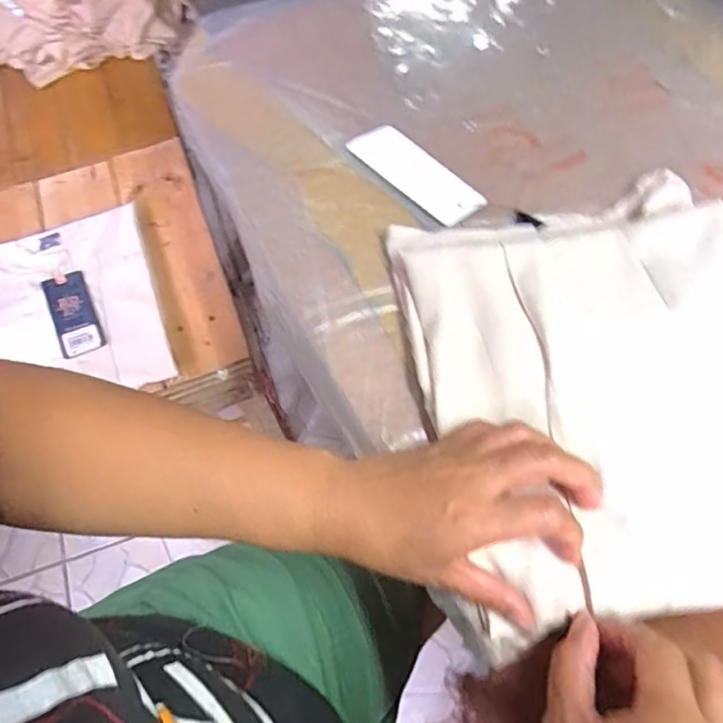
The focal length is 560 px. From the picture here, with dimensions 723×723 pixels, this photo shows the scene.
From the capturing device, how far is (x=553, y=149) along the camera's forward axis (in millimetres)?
465

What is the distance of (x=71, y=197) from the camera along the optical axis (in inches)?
29.20

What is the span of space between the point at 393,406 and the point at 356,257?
0.121 metres

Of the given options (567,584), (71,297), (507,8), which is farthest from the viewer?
(71,297)

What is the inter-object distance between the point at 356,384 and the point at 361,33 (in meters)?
0.375

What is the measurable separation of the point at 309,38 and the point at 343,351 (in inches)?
13.82

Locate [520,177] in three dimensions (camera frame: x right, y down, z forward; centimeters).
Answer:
(13.1, -15.1, 45.7)

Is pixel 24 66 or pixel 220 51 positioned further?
pixel 24 66

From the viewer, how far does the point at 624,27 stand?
0.518 meters

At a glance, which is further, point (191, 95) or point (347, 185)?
point (191, 95)

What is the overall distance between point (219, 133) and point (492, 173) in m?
0.237

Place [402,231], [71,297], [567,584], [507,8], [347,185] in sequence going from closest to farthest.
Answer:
[567,584] < [402,231] < [347,185] < [507,8] < [71,297]

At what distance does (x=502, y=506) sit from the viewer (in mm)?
269

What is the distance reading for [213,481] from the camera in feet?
0.918

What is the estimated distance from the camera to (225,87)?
51.5 centimetres

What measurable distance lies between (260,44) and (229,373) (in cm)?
33.1

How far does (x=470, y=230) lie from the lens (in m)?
0.405

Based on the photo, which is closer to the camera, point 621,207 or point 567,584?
point 567,584

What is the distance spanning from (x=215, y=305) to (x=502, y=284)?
0.379 m

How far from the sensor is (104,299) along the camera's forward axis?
2.091 feet

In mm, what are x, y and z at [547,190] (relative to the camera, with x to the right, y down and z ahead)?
(151, -138, 450)

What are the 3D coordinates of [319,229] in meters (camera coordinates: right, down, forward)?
(-0.032, -0.101, 0.429)

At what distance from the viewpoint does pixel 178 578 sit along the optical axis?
436mm
